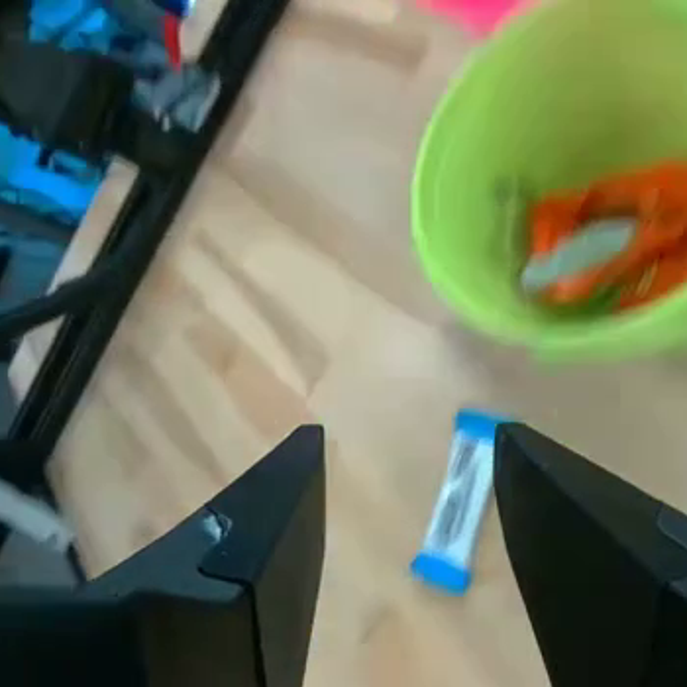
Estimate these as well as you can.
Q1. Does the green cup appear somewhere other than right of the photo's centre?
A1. no

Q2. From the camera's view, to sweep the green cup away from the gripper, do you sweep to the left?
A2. no

